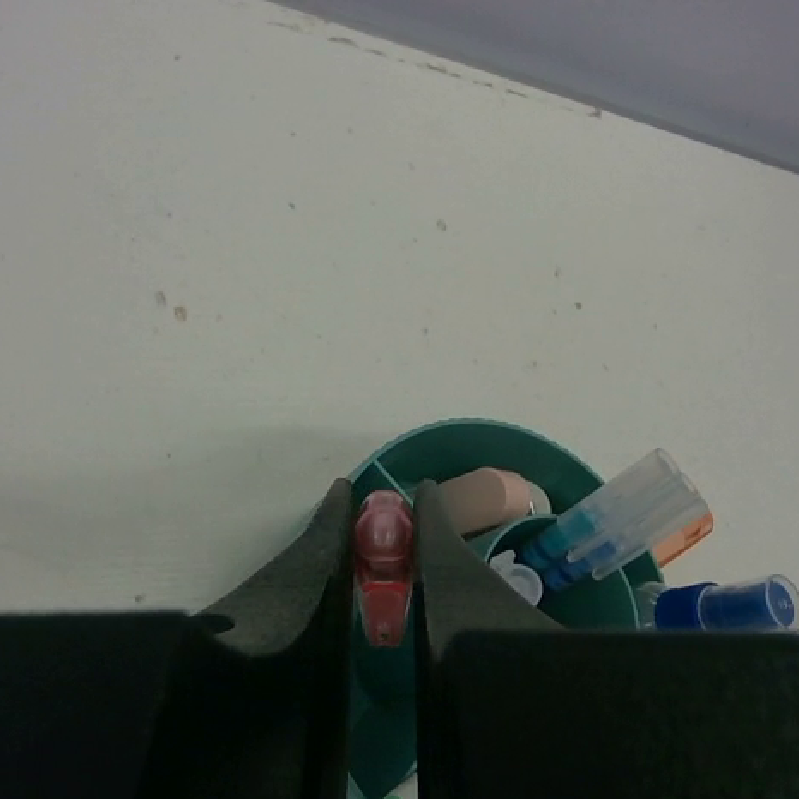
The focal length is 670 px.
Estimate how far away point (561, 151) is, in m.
0.517
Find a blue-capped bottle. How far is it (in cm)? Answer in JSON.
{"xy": [765, 604], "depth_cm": 19.1}
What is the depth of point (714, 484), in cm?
44.3
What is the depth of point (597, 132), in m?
0.553
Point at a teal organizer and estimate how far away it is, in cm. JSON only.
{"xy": [446, 450], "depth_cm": 25.3}
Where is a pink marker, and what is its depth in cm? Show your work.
Position in the image: (384, 523)
Endpoints: (384, 491), (384, 645)
Size in the image = 645 - 491 = 154 px
True size ≈ 3.0 cm
Distance from the camera = focal length · true size / size in the image = 670 · 3.0 / 154 = 13.1 cm
